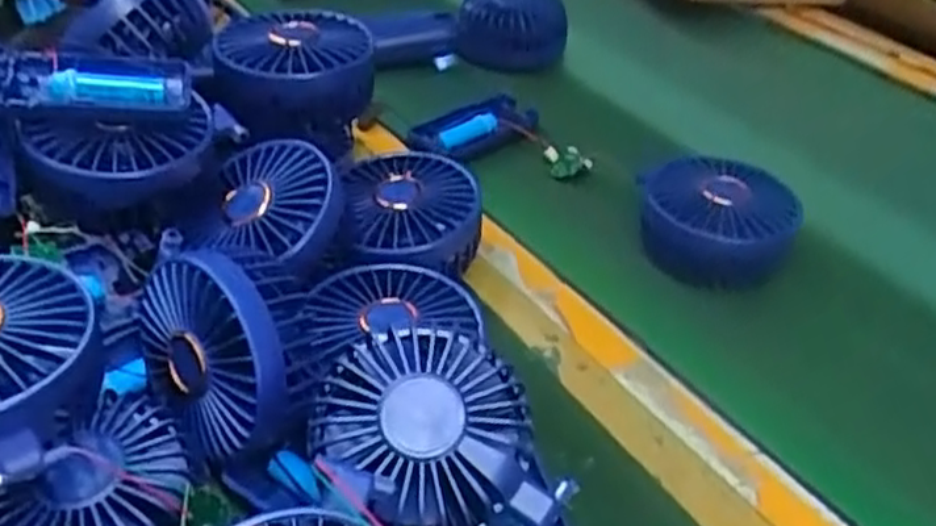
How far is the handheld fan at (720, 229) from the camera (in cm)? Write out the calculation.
Edges: (639, 216), (803, 216)
Actual span ≈ 9.4 cm
Span in pixels = 803 − 639 = 164 px
Focal length ≈ 910 px
Depth = focal length × actual span / span in pixels = 910 × 9.4 / 164 = 52.2 cm
